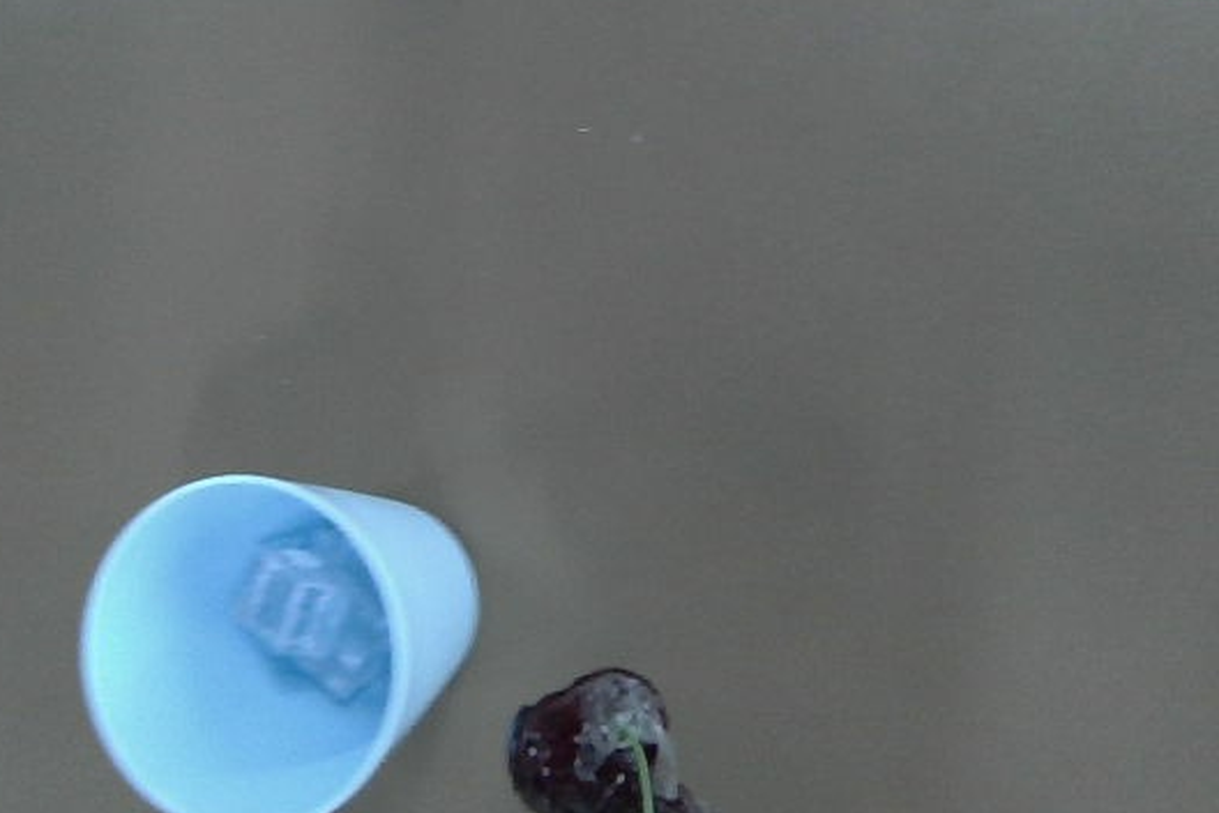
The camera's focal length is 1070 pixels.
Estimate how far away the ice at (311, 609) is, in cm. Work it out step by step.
Physical span ≈ 4.8 cm
Edges: (268, 544), (363, 687)
Span in the image = sqrt((363 - 268)^2 + (687 - 544)^2) = 172 px
Depth = focal length * physical span / span in the image = 1070 * 4.8 / 172 = 29.9 cm
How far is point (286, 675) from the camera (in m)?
0.288
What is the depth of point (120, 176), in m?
0.346
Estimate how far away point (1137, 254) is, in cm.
26.9
